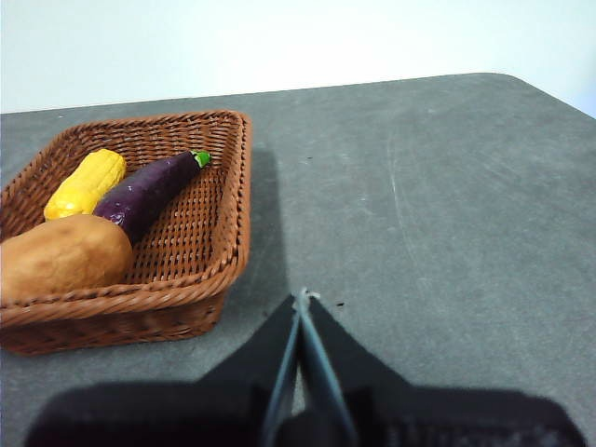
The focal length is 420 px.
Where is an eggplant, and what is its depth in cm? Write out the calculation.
Position in the image: (135, 202)
Edges: (137, 171), (169, 200)
Apparent size = √((169 - 137)² + (200 - 171)²) = 43 px
True size ≈ 3.6 cm
Depth = focal length · true size / apparent size = 420 · 3.6 / 43 = 35.2 cm
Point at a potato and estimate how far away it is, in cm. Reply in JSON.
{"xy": [69, 253], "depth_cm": 25.3}
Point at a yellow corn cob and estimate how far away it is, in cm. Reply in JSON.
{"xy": [102, 168], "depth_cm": 37.8}
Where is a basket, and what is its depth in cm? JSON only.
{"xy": [191, 255], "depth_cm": 32.9}
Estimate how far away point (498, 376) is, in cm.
24.1
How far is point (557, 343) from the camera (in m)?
0.26
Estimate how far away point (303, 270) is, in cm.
32.5
